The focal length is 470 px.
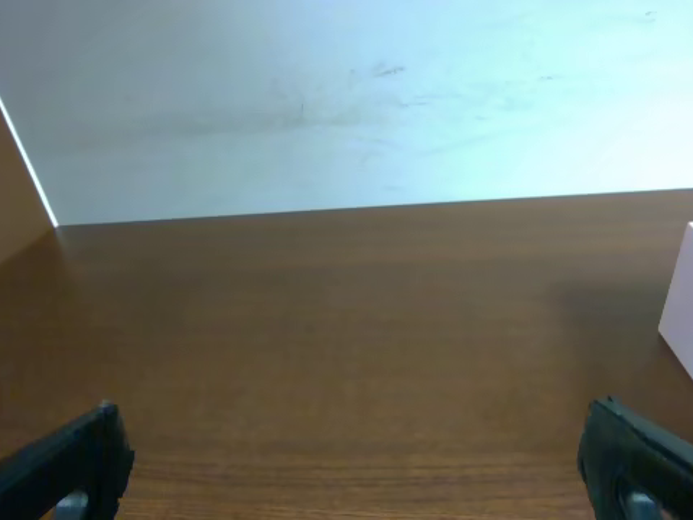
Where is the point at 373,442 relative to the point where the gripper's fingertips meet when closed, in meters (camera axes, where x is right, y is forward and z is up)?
(0.016, 0.204, -0.083)

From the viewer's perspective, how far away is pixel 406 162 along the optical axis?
607mm

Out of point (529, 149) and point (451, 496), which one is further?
point (529, 149)

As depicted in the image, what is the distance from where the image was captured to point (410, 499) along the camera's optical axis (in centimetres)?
26.2

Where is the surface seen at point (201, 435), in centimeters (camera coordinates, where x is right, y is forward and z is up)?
(-10.0, 32.3, -12.1)

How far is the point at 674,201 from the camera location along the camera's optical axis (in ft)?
1.770

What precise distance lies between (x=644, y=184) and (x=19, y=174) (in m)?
0.847

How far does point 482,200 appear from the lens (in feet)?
2.004

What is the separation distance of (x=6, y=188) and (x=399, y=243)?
549mm

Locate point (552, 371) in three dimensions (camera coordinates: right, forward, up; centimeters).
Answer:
(14.7, 33.1, -8.0)

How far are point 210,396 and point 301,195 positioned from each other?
355mm

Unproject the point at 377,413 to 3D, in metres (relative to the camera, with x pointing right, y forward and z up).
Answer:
(0.021, 0.319, -0.105)

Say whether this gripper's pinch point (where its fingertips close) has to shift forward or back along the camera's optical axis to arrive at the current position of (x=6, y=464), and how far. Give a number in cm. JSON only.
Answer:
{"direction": "back", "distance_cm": 2.6}

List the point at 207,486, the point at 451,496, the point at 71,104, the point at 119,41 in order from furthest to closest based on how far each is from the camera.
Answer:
the point at 71,104 → the point at 119,41 → the point at 207,486 → the point at 451,496

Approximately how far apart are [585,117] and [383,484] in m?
0.482

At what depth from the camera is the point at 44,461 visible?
7.2 cm

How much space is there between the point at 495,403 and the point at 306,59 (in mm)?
443

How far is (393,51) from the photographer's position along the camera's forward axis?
542 millimetres

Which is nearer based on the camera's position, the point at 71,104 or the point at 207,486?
the point at 207,486

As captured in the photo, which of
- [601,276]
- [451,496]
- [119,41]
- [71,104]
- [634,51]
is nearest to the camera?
[451,496]

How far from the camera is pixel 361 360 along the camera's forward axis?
14.50 inches

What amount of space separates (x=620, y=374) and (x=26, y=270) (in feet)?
2.175

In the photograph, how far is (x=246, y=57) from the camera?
1.871 feet

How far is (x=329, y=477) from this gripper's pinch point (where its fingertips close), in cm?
21.0

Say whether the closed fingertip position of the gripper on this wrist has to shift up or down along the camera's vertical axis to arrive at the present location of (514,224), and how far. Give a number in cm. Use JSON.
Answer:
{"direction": "up", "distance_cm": 7.5}

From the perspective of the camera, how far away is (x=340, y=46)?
0.548m

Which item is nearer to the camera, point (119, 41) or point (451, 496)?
point (451, 496)
